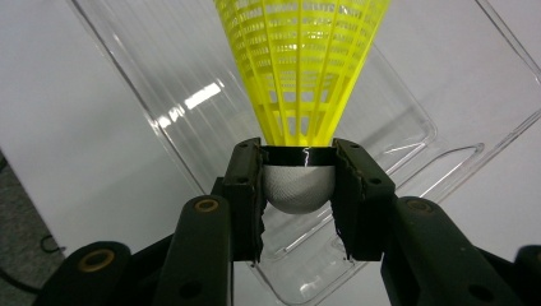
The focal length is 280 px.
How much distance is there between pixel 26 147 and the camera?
16.8cm

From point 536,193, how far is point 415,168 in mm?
98

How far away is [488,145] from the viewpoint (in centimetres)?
20.7

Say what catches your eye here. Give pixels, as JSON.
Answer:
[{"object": "yellow skirt", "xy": [300, 63]}, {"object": "clear plastic tray", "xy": [408, 115]}, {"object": "white rounded cork", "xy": [297, 186]}]

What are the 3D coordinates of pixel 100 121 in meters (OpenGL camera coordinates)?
(-0.109, 0.020, -0.175)

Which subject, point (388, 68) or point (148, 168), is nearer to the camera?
point (148, 168)

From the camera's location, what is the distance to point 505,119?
8.35 inches

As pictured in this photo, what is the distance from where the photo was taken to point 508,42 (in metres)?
0.222

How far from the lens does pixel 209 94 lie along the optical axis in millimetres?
186

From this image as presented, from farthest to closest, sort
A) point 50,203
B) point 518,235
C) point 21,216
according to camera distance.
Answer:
point 21,216 > point 518,235 > point 50,203

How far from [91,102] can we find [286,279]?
0.553 feet

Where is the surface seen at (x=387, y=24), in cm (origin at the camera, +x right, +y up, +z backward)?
(8.9, 9.8, -21.1)

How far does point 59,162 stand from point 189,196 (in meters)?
0.082

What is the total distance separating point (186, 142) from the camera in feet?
0.590

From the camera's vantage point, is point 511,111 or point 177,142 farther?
point 511,111

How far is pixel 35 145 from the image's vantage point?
0.554 ft

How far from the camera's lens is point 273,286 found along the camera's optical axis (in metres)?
0.174

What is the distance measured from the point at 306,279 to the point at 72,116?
0.182 m
